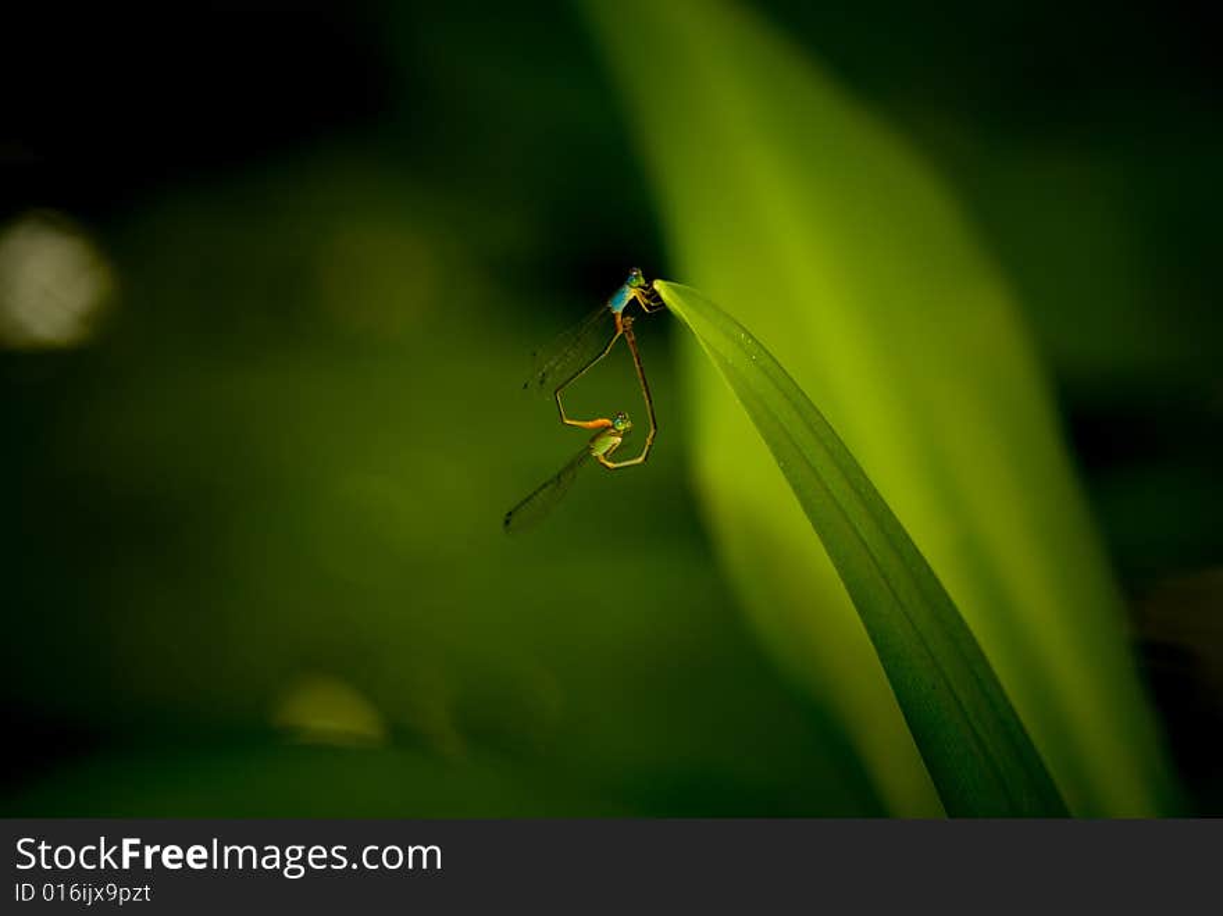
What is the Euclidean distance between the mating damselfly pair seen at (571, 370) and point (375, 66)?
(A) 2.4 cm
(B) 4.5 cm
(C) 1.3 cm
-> B
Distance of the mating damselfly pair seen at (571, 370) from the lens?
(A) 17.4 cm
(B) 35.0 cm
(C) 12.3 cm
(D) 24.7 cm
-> C
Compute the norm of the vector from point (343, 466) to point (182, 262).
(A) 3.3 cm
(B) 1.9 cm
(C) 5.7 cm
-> A
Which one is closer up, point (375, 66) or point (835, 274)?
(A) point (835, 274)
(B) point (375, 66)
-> A
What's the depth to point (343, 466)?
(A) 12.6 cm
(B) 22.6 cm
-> A
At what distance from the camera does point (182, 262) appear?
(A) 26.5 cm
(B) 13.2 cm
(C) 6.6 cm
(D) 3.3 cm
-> B
